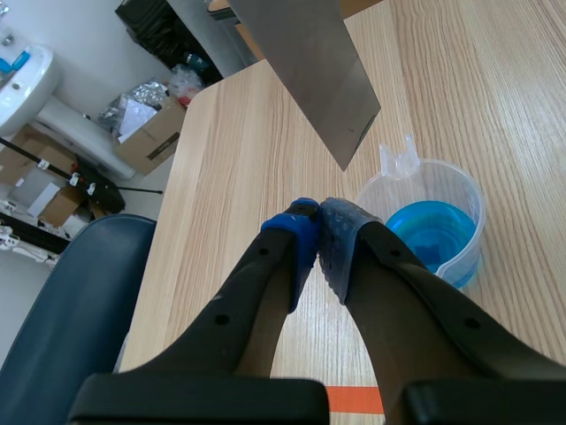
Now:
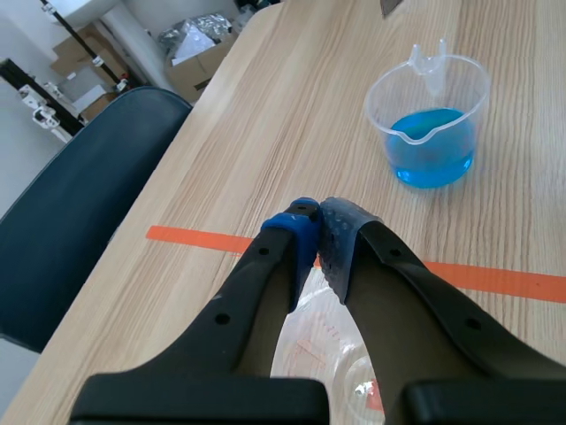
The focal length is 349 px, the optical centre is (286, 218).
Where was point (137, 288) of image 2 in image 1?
out of view
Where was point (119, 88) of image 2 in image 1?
[73, 184]
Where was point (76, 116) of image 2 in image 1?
[35, 224]
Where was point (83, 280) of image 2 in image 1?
out of view
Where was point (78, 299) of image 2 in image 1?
out of view
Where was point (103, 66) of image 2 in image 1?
[50, 167]
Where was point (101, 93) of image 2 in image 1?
[55, 191]
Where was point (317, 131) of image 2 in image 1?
hidden
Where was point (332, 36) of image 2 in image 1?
[278, 115]
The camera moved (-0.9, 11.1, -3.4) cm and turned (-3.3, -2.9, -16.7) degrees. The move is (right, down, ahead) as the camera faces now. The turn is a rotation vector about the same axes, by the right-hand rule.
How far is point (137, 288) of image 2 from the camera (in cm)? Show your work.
In image 1: out of view, so can't triangulate
Depth by eye ≈ 40.9 cm
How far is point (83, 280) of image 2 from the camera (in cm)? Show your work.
In image 1: out of view, so can't triangulate
Depth by eye ≈ 52.0 cm
